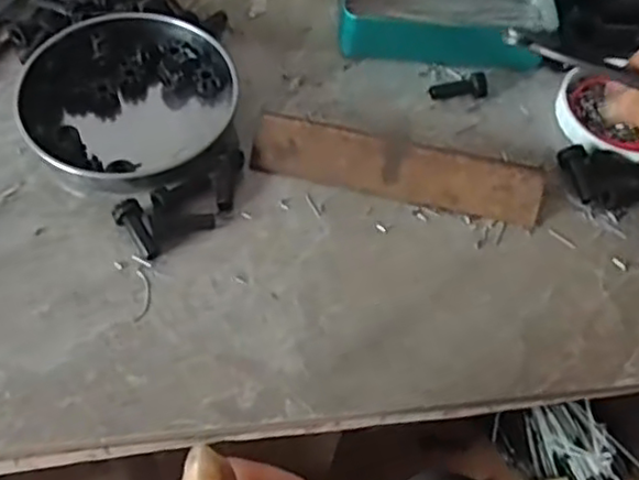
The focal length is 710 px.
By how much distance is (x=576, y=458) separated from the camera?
1120mm

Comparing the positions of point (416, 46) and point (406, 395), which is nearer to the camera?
point (406, 395)

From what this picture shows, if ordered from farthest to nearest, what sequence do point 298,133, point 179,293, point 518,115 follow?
1. point 518,115
2. point 298,133
3. point 179,293

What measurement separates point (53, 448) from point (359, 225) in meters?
0.216

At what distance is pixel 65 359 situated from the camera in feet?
1.238

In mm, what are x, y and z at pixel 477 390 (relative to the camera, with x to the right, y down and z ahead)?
(85, 81, 391)

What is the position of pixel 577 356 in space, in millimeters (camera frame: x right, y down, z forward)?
(145, 65, 410)

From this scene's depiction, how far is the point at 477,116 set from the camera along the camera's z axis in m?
0.506

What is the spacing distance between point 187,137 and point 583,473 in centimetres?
91.6

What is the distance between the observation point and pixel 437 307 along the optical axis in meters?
0.415

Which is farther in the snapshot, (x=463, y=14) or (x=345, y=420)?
(x=463, y=14)

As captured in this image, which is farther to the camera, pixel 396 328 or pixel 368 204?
pixel 368 204

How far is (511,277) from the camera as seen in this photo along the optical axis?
0.431 meters

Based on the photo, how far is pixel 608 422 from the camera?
1087 mm

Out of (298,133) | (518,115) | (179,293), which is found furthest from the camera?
(518,115)

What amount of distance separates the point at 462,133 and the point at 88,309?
0.897 ft

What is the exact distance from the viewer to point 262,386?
38.0 cm

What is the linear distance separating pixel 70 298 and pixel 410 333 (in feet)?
0.636

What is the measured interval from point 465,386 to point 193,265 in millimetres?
168

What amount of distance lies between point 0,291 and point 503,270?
29.3 cm

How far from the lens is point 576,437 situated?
1.116 m

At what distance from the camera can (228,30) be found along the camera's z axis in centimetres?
53.5

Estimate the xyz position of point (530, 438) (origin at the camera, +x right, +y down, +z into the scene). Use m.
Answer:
(0.339, 0.320, 1.172)
